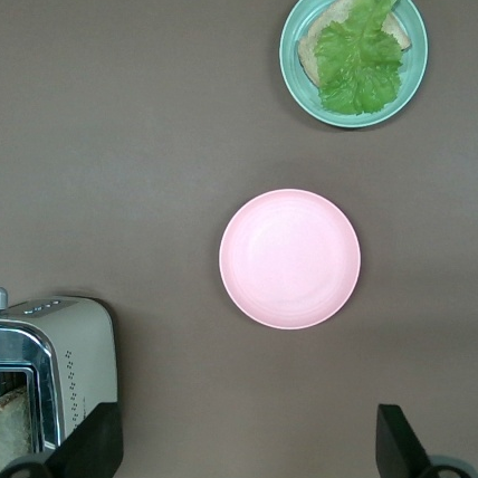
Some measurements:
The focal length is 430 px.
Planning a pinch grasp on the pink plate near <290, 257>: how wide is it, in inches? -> Around 7.8 inches, I'd say.
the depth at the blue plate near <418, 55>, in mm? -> Estimated at 581 millimetres.
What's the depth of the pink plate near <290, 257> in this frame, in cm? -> Somewhere near 63.6 centimetres.
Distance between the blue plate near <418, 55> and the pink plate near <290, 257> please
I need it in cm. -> approx 32.6 centimetres
